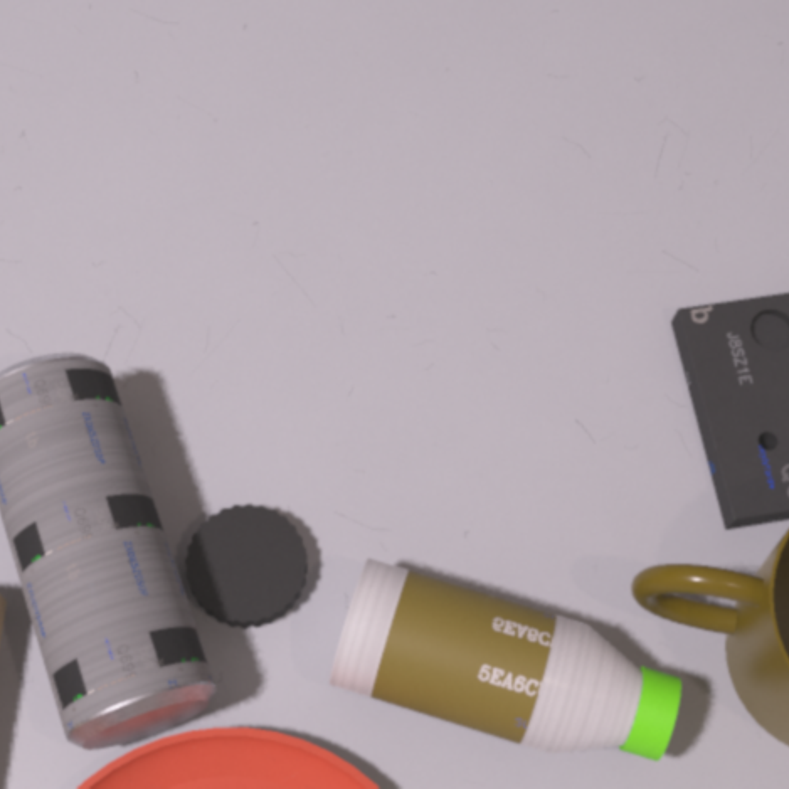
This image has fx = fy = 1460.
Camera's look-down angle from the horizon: 69 degrees
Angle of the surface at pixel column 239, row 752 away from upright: 54 degrees
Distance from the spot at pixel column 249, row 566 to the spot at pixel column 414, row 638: 3.0 inches
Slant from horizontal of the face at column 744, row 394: 0 degrees
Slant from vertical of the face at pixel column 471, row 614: 63 degrees
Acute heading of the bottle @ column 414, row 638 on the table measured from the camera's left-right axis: 17 degrees
